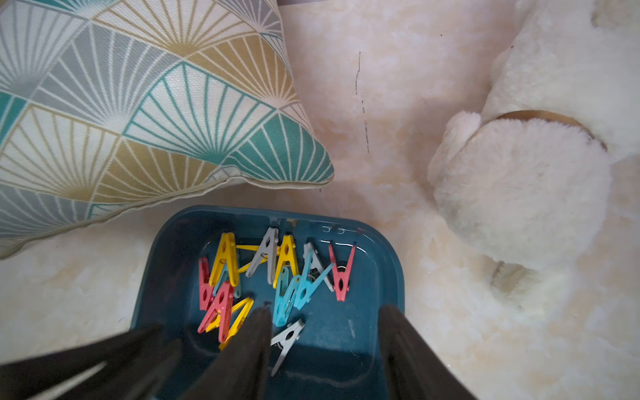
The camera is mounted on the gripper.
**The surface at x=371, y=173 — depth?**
11.1 inches

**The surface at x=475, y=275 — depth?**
9.4 inches

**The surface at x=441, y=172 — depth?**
7.7 inches

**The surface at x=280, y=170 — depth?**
7.6 inches

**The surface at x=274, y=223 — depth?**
10.2 inches

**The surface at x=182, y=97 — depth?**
6.6 inches

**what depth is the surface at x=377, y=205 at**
10.7 inches

